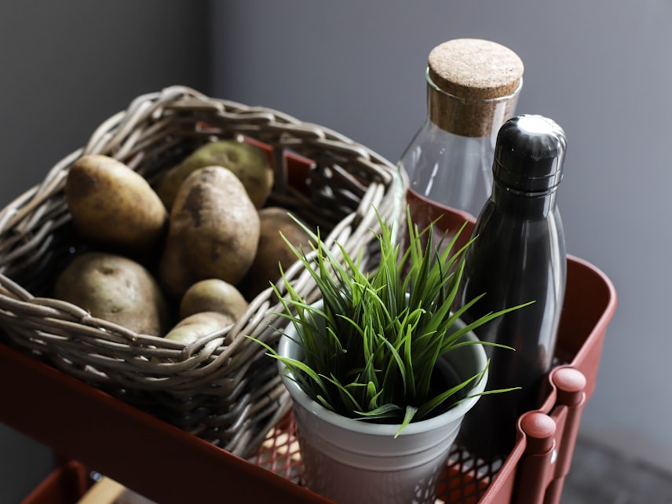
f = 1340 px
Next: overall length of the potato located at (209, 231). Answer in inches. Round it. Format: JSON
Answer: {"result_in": 4}
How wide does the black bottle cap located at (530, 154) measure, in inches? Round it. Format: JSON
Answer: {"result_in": 2}
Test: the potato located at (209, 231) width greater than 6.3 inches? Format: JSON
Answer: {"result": false}
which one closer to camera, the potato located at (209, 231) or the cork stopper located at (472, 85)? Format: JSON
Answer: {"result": "cork stopper"}
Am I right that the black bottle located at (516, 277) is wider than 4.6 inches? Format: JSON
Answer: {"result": false}
